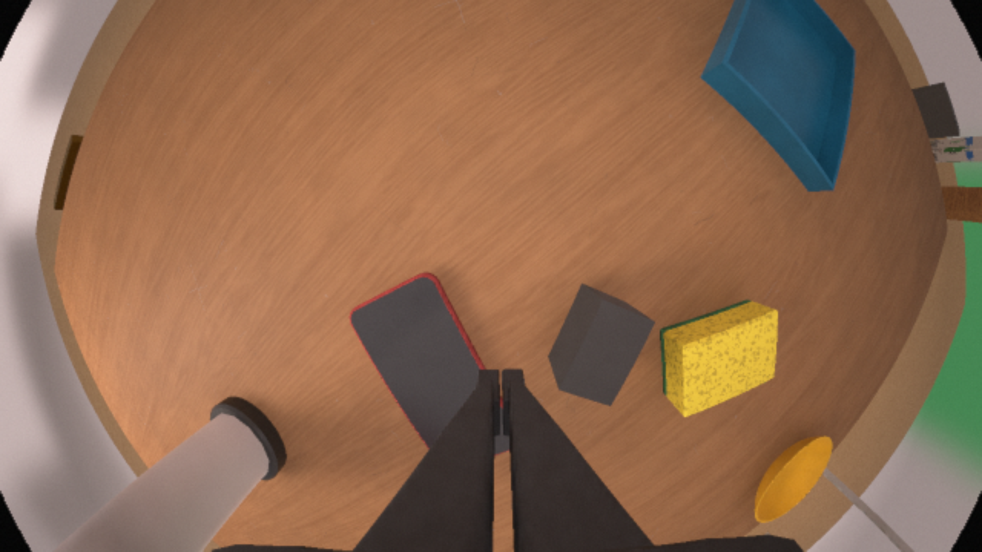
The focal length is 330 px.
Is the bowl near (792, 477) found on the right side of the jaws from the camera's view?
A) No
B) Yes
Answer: B) Yes
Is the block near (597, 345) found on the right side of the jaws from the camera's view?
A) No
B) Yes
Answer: B) Yes
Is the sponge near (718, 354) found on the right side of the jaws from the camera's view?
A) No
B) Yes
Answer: B) Yes
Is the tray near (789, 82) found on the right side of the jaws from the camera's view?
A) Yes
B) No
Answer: A) Yes
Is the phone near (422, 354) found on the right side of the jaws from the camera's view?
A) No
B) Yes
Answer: A) No
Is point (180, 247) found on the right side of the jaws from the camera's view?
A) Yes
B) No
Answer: B) No
